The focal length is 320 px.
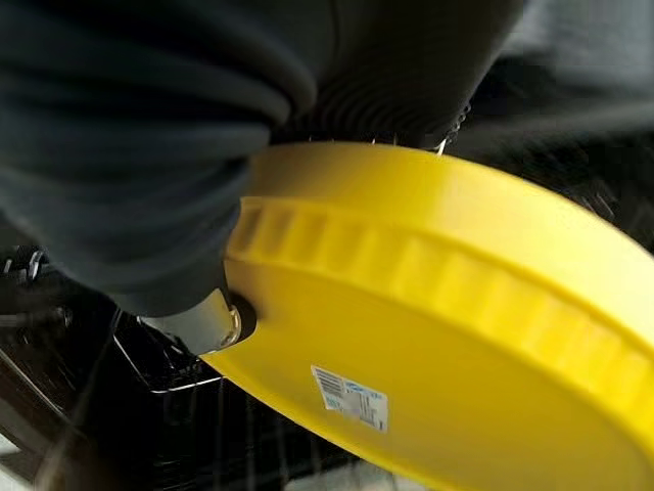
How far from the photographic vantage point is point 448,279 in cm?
6.8

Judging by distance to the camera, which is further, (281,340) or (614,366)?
(281,340)

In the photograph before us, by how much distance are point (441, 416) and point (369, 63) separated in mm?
145

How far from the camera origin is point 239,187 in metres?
0.064

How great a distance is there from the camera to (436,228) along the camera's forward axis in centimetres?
6.9

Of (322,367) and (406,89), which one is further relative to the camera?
(322,367)

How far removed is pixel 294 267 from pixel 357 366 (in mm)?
85

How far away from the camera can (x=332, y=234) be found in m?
0.076

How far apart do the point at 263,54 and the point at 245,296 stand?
3.86 inches

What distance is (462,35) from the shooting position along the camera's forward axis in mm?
60

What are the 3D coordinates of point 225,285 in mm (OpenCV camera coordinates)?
(-25, 6, 94)

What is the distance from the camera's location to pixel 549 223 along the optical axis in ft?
0.229

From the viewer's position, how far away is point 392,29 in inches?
2.24

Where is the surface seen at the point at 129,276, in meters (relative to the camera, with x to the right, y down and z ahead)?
(-0.037, 0.003, 0.066)

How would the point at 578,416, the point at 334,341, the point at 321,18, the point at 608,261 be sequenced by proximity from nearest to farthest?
the point at 321,18 < the point at 608,261 < the point at 578,416 < the point at 334,341

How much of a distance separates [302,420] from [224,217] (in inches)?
7.64

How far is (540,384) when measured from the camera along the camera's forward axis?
0.096m
